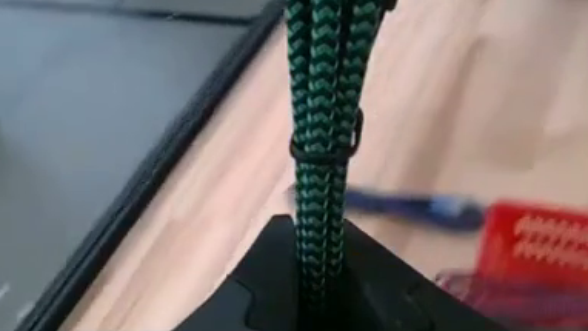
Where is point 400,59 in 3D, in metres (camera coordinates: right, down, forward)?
(0.115, -0.115, 0.543)

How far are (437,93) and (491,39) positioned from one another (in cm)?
8.5

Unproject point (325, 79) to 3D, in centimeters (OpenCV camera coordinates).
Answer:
(0.5, -1.3, 7.4)

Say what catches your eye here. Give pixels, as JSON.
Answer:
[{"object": "thin tie", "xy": [327, 150]}]

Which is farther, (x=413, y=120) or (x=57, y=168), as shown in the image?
(x=57, y=168)

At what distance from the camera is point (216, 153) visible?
551mm

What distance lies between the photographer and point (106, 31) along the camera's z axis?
272.8 cm

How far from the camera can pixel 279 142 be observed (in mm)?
528

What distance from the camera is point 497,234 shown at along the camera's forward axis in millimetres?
336

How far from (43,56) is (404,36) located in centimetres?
278.9

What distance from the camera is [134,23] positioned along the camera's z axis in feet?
8.82

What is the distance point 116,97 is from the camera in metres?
2.29

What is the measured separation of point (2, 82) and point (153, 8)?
0.98 m

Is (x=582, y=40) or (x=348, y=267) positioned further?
(x=582, y=40)

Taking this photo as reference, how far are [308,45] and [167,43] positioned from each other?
99.18 inches

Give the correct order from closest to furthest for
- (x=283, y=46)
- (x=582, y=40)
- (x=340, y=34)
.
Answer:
(x=340, y=34)
(x=582, y=40)
(x=283, y=46)

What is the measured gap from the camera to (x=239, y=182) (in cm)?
51.3

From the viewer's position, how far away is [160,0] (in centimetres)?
276.2
